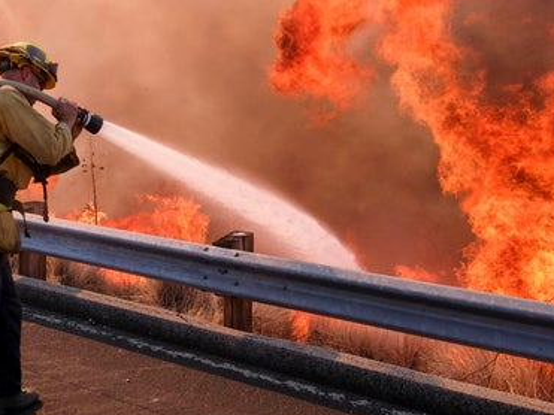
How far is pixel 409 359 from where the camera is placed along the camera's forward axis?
178 inches

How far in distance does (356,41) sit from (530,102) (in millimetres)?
5428

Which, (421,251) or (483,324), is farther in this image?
(421,251)

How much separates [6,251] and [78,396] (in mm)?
991

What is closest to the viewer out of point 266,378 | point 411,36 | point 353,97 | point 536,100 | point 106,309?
point 266,378

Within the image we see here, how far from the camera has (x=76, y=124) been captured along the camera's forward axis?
3403 mm

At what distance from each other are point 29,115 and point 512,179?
1024 cm

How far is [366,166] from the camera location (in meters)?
19.4

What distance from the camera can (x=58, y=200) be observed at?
22.9 m

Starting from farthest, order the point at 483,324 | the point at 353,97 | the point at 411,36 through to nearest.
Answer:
1. the point at 353,97
2. the point at 411,36
3. the point at 483,324

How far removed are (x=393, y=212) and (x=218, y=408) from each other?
627 inches

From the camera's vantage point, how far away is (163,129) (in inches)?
869

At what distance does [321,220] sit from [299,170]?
6.13 ft

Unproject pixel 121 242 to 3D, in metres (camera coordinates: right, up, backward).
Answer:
(-1.11, -0.25, -4.55)

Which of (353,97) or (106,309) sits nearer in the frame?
(106,309)

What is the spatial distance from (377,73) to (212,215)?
24.1 feet

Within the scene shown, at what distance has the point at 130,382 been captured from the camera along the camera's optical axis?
12.1 feet

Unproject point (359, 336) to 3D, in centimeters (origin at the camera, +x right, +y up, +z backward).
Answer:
(63, -98, -484)

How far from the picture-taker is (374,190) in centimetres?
1922

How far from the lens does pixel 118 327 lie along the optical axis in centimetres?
457

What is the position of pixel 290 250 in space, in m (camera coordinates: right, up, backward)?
(0.41, -1.27, -18.98)

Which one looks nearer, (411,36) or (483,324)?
(483,324)

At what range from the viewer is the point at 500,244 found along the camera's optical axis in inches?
451
